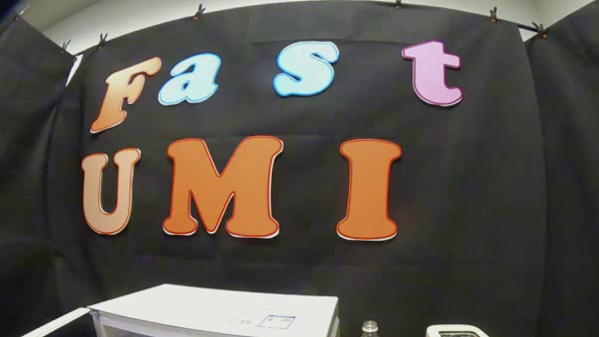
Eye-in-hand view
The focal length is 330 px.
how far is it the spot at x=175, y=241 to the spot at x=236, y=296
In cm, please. 39.2 cm
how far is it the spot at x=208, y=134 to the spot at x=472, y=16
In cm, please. 104.4 cm
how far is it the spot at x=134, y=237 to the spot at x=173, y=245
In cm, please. 15.8 cm
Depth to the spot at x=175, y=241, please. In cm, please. 87.2 cm
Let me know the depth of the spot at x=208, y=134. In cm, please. 93.1 cm
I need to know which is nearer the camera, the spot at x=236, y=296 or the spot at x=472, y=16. the spot at x=236, y=296
